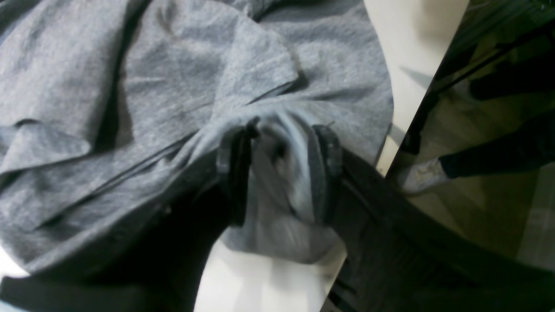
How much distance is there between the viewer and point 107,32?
0.454ft

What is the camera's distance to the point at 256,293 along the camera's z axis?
14.6 cm

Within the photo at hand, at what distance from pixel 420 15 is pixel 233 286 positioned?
11.57 inches

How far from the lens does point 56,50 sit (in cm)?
13.1

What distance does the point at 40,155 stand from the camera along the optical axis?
4.77 inches

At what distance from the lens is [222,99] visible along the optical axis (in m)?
0.153

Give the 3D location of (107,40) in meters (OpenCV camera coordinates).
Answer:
(-0.103, -0.070, 0.138)

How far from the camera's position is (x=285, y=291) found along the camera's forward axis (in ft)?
0.491

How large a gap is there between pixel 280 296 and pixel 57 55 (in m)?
0.193

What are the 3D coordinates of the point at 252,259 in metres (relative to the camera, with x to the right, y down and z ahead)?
(-0.019, 0.064, 0.150)

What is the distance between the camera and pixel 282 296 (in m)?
0.149

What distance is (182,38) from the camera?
0.506ft

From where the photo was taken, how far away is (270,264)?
15.2cm

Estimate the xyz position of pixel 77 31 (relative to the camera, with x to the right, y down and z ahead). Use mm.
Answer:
(-121, -75, 137)
